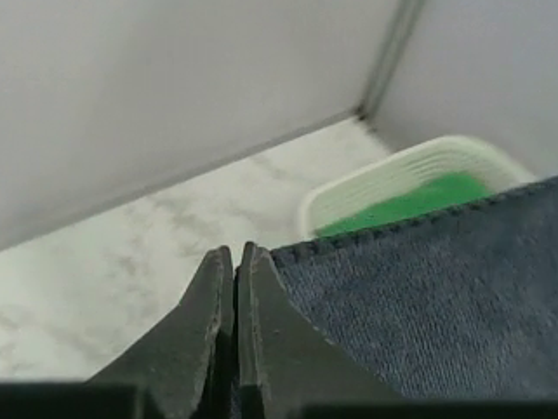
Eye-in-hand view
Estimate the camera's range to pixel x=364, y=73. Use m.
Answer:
Around 1.054 m.
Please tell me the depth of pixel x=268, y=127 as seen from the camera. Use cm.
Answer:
About 98.7 cm from the camera.
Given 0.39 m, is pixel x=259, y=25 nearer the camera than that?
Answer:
No.
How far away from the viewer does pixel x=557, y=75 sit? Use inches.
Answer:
Its depth is about 34.0 in.
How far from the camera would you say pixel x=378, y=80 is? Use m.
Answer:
It's 1.074 m away.
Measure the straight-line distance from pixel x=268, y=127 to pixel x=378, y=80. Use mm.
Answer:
Roughly 209 mm.
